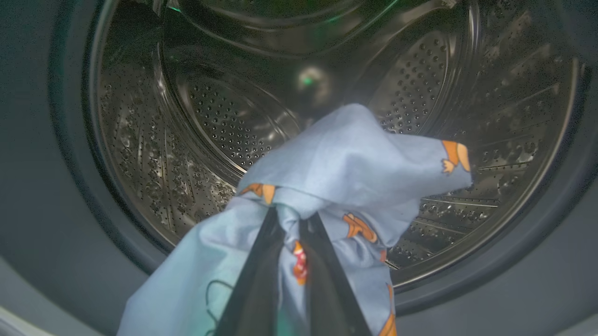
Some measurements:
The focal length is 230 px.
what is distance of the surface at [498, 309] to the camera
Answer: Around 15.5 centimeters.
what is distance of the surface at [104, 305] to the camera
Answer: Around 13.3 centimeters.
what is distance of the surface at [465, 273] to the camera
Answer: Around 18.3 centimeters.
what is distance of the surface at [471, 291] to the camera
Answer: Around 17.4 centimeters.
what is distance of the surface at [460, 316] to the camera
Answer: Around 17.3 centimeters.
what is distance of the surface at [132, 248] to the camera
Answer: Around 16.9 centimeters.
